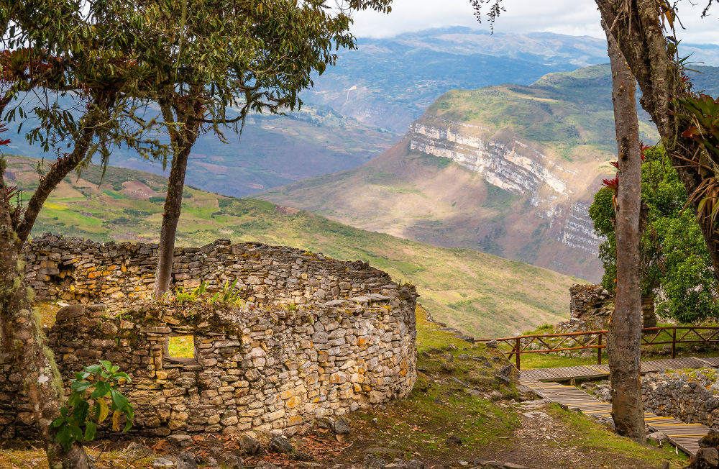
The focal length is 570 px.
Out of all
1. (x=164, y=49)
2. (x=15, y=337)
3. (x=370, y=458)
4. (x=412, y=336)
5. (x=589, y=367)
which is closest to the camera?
(x=15, y=337)

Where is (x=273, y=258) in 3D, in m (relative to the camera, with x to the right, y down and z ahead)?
(-2.23, 0.63, 14.71)

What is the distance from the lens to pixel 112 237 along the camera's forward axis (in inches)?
1940

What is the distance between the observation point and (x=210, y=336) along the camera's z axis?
27.7 ft

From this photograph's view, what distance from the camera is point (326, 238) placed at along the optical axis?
67.3 meters

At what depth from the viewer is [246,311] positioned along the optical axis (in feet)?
31.0

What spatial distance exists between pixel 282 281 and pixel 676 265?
1522 centimetres

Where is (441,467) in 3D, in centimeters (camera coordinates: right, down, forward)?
(124, 352, 857)

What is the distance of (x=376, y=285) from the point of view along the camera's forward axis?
1319cm

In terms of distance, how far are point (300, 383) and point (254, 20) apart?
7.41 meters

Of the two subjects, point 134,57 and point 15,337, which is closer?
point 15,337

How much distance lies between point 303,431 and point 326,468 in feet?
3.83

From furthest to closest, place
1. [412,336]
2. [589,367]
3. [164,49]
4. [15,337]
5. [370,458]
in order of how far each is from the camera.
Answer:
[589,367] → [412,336] → [164,49] → [370,458] → [15,337]

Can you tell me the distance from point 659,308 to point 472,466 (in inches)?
632

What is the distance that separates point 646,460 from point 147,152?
379 inches

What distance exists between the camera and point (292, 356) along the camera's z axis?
917 centimetres

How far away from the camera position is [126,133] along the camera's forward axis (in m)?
9.12

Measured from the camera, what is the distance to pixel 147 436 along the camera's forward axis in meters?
8.00

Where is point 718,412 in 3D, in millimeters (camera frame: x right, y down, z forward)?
(8607, 4265, 13570)

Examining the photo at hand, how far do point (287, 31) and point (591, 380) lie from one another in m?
13.4

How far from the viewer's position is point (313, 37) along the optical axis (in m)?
12.2

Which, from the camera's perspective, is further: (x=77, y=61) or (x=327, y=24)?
(x=327, y=24)

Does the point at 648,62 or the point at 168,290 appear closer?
the point at 648,62
